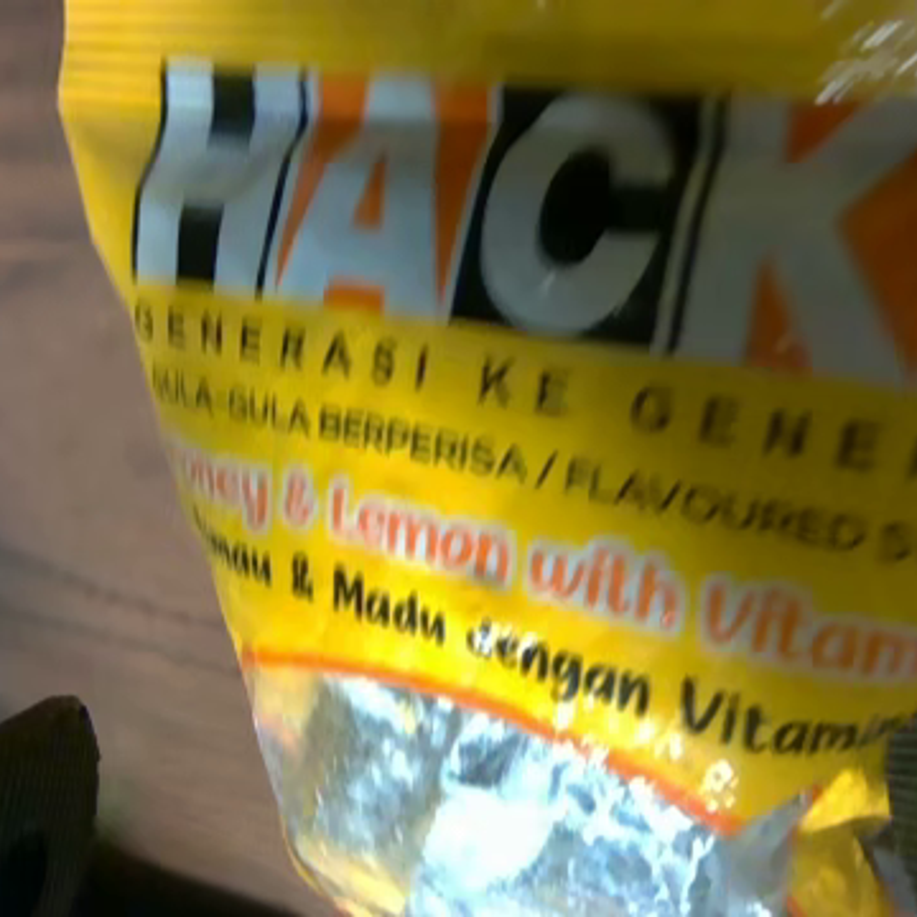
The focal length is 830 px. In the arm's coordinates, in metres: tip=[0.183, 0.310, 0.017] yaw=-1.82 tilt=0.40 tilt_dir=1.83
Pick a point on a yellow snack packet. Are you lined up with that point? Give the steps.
Yellow snack packet: at (709, 322)
Going straight down, the gripper lands at: (477, 758)
Gap right in the image ~ 0.016 m
Gap up in the image ~ 0.057 m
Image right, in the arm's axes = (cos(yaw), sin(yaw)) = (cos(-1.82), sin(-1.82)) = (-0.247, -0.969)
Image up, in the arm's axes = (-sin(yaw), cos(yaw)) = (0.969, -0.247)
Move = gap right * image right + gap up * image up = 0.016 * (-0.247, -0.969) + 0.057 * (0.969, -0.247) = (0.051, -0.030) m
Goal = tip + move = (0.183, 0.310) + (0.051, -0.030) = (0.234, 0.280) m
Length of the move = sqrt(0.051**2 + (-0.030)**2) = 0.059 m
Lined up (within 0.02 m)? 0.059 >= 0.02, so no
